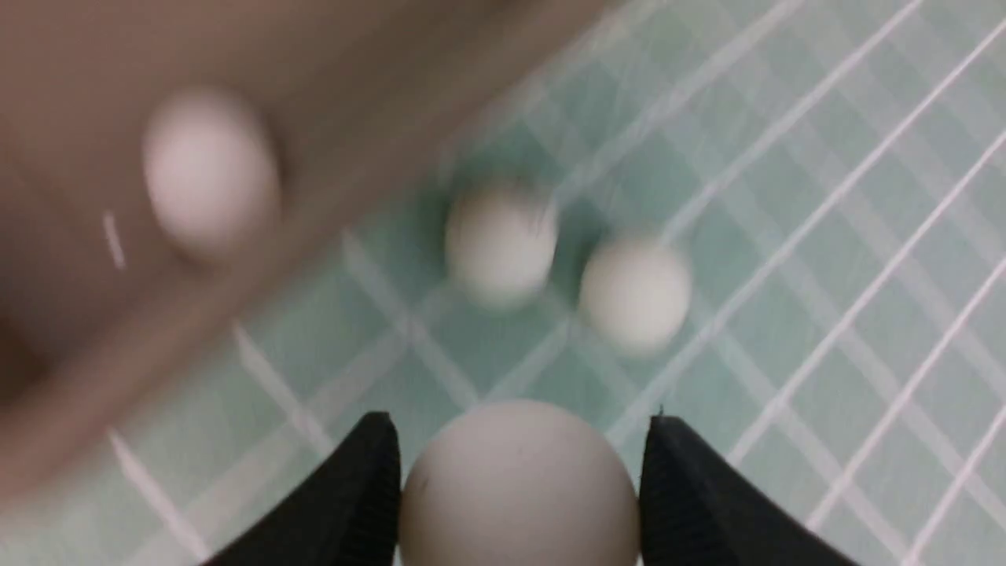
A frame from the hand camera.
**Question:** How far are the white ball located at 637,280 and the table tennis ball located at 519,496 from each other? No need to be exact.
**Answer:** Roughly 17cm in a straight line.

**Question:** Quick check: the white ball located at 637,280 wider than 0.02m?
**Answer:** Yes.

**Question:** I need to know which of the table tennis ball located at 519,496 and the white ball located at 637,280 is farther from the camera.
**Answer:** It's the white ball.

